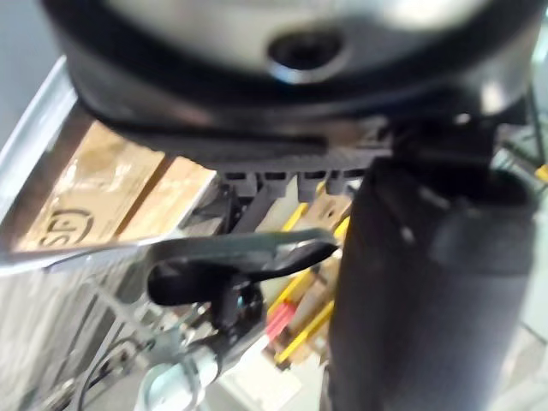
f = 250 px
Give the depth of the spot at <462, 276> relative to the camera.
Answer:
approximately 4.2 centimeters
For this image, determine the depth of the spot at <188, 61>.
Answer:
approximately 4.3 centimeters
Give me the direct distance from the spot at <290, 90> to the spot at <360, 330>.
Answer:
approximately 5.3 centimeters
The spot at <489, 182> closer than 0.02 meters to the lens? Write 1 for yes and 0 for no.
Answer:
0
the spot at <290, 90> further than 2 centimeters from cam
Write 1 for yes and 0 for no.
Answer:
1
